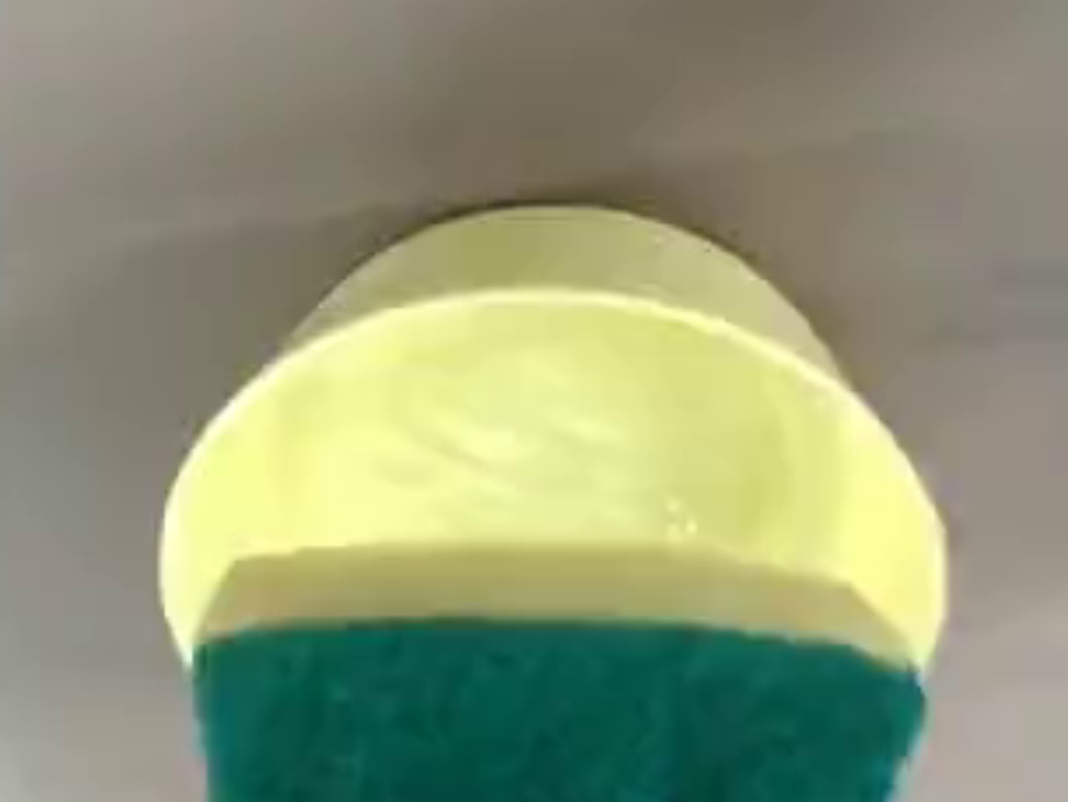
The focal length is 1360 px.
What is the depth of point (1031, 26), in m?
0.192
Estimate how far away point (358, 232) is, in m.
0.212
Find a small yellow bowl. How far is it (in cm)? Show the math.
Pixel: (551, 408)
Opposite edges: (205, 430), (892, 437)
Apparent size = √((892 - 205)² + (437 - 430)²) = 687 px
Actual size ≈ 9.3 cm
Depth = focal length × actual size / apparent size = 1360 × 9.3 / 687 = 18.4 cm
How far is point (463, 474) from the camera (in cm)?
18.5
